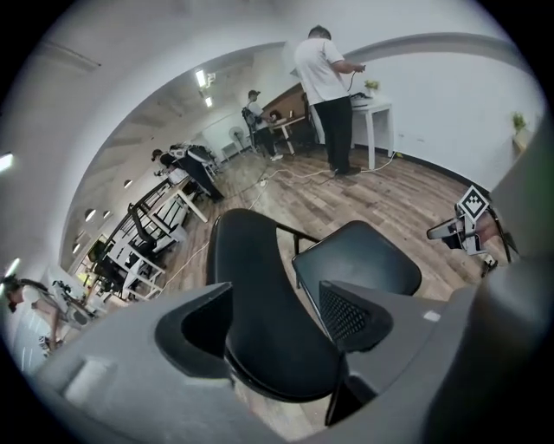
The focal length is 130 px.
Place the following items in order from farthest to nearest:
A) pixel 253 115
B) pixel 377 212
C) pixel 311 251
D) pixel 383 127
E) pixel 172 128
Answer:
pixel 172 128 → pixel 253 115 → pixel 383 127 → pixel 377 212 → pixel 311 251

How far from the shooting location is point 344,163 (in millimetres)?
1452

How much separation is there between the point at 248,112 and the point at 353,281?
334.4 centimetres

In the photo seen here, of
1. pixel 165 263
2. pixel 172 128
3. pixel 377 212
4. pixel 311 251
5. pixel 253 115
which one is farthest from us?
pixel 172 128

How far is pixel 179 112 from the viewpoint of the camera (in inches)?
140.36

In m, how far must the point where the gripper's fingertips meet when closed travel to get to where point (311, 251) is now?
0.488

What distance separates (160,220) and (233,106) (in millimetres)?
5325

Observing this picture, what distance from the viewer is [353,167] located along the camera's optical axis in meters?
1.501

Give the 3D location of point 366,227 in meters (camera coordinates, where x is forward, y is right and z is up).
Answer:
(0.518, 0.411, -0.039)

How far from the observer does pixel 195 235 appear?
2019 millimetres

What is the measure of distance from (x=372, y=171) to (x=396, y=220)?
0.853 meters

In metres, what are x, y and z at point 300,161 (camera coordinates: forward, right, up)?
(2.400, 0.491, 1.122)

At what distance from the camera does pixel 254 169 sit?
3239 mm

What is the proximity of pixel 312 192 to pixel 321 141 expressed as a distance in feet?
6.036

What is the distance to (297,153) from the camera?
2848 millimetres

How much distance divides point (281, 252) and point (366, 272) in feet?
2.578

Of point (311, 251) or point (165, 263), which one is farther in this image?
point (165, 263)

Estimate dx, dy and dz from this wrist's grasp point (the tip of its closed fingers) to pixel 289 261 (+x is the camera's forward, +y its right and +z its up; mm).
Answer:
(924, 106, -295)

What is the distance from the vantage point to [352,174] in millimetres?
1492

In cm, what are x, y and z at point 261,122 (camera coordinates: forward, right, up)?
(256.3, -31.5, 219.8)

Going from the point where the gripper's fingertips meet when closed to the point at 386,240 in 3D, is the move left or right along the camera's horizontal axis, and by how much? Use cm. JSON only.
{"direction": "right", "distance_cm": 44.9}

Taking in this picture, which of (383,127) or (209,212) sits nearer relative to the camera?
(383,127)

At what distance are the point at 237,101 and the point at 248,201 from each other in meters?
5.260

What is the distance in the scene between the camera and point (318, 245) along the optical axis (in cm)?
56.4

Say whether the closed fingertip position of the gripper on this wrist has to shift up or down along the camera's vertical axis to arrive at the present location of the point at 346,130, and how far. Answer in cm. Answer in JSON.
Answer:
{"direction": "up", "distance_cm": 104.3}

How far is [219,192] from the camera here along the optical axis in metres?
2.549
